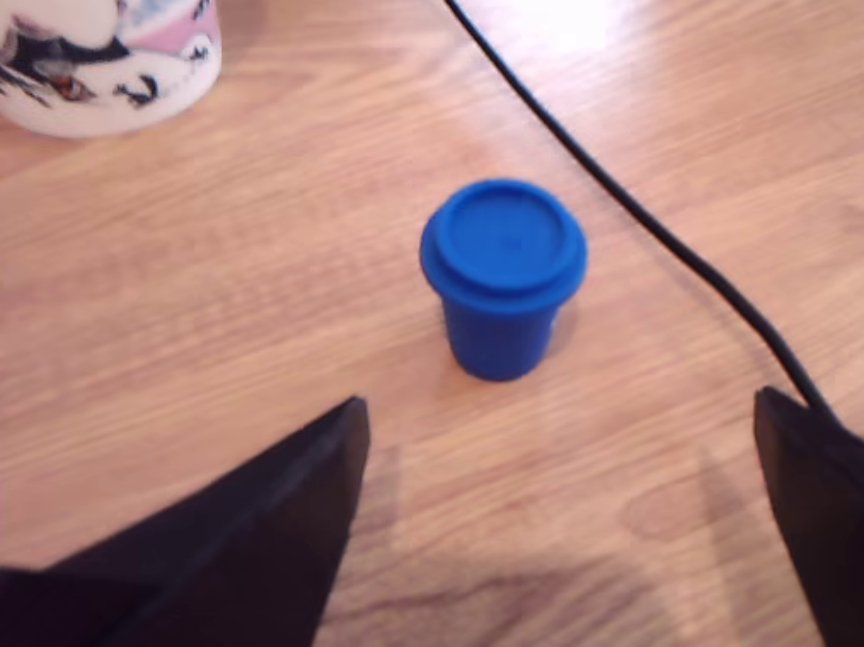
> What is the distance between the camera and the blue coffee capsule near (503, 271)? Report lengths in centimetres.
about 15.6 cm
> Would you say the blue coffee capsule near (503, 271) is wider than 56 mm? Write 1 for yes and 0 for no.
0
